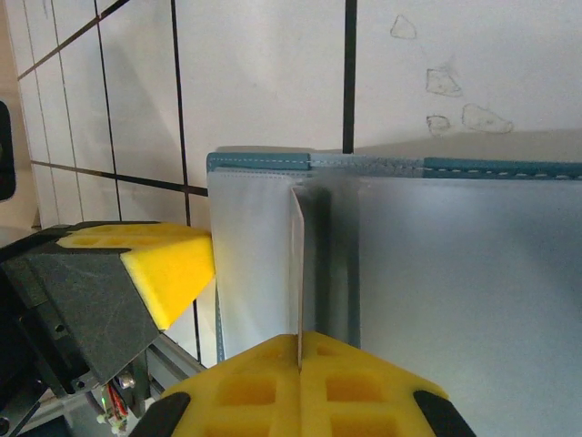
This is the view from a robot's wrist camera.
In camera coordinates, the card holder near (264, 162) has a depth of 12.7 centimetres.
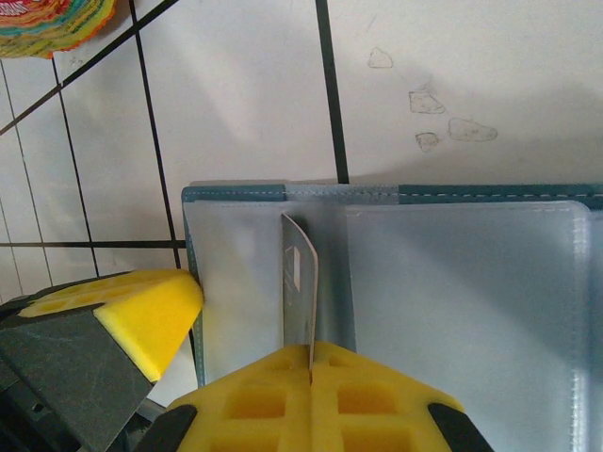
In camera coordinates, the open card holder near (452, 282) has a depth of 9.3 centimetres.
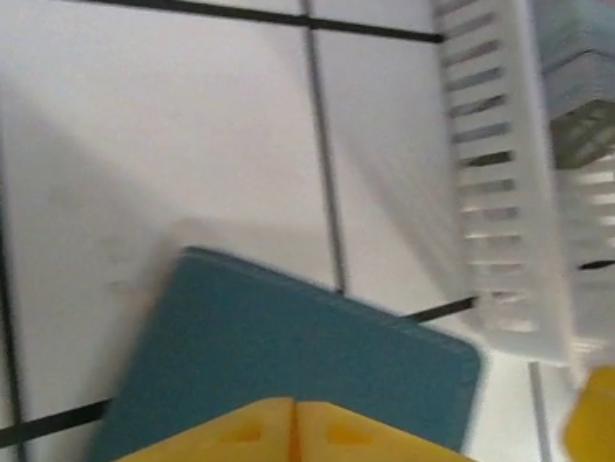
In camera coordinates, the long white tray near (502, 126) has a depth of 22.4 centimetres.
